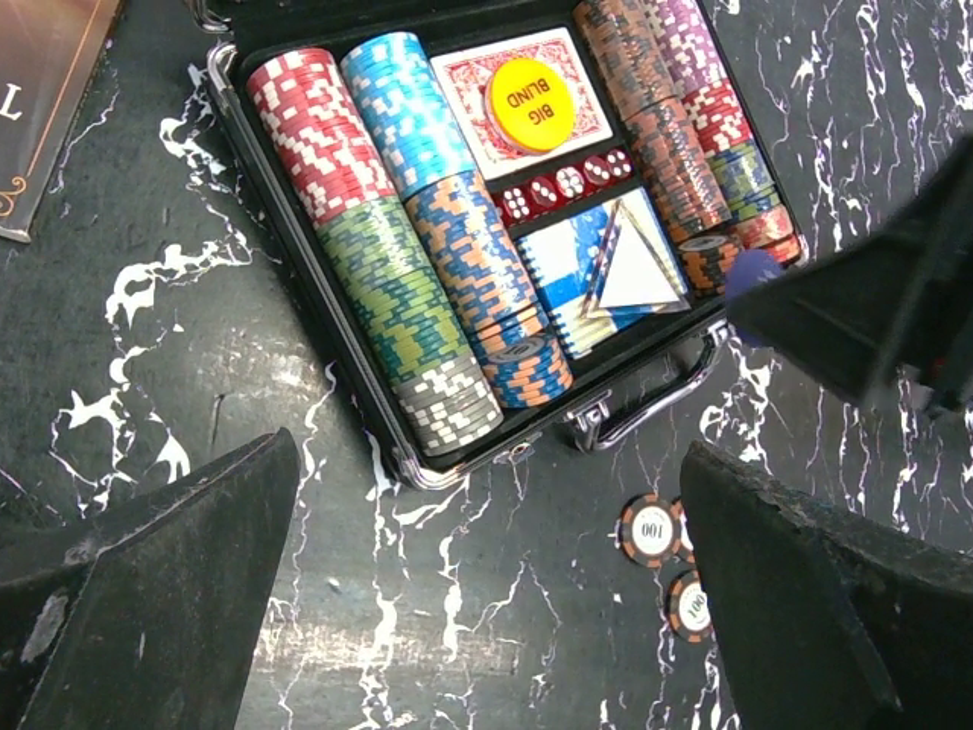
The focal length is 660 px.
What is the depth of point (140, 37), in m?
0.284
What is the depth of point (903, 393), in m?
0.497
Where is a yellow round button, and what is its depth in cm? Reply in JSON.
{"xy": [526, 95], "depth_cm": 32.8}
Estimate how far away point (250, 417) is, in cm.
28.5
